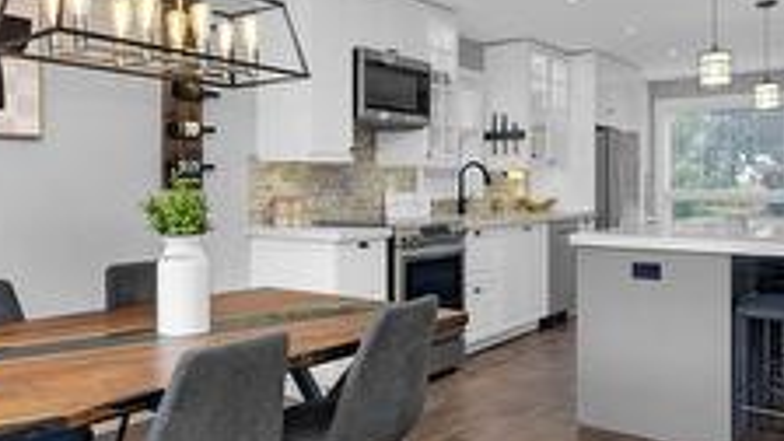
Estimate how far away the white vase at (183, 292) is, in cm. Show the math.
Opposite edges: (182, 235), (181, 338)
True span ≈ 31.1 cm
Span in pixels = sqrt((182 - 181)^2 + (338 - 235)^2) = 103 px
Focal length ≈ 760 px
Depth = focal length * true span / span in pixels = 760 * 31.1 / 103 = 229.5 cm
